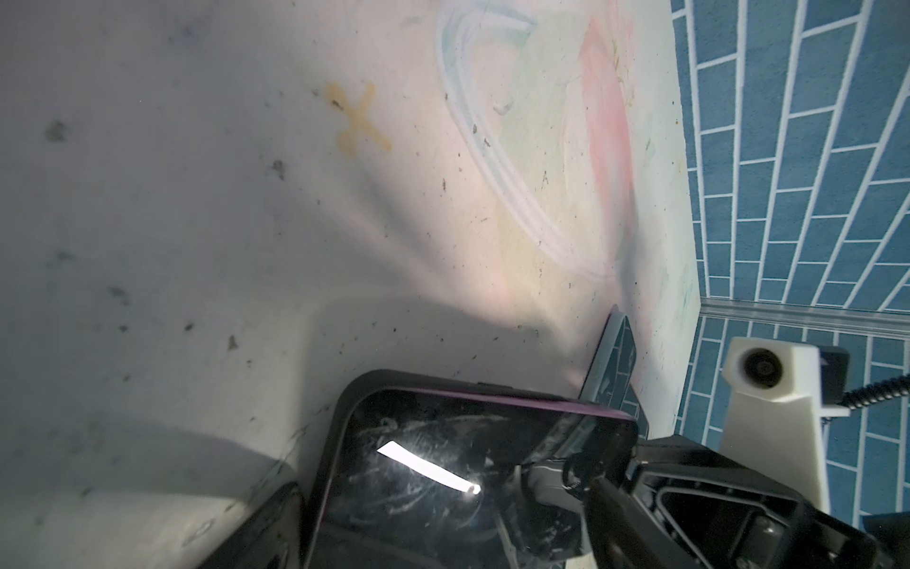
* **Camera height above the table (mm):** 92
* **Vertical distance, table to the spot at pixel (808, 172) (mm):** 117
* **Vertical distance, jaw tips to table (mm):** 32
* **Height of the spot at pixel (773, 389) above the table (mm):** 102
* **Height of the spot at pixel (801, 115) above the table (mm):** 100
